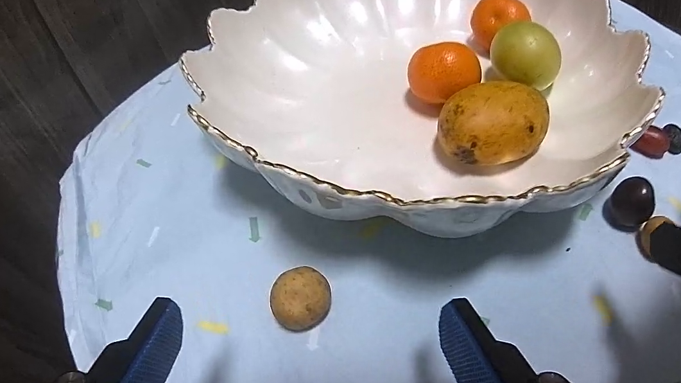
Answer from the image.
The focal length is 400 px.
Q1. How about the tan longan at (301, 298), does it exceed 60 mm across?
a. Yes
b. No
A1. b.

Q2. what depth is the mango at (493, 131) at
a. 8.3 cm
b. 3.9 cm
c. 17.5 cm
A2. c.

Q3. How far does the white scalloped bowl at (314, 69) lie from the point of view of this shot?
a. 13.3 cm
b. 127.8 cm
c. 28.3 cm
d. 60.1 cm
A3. c.

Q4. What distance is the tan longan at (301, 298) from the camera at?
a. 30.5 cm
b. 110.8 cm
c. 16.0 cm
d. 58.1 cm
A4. c.

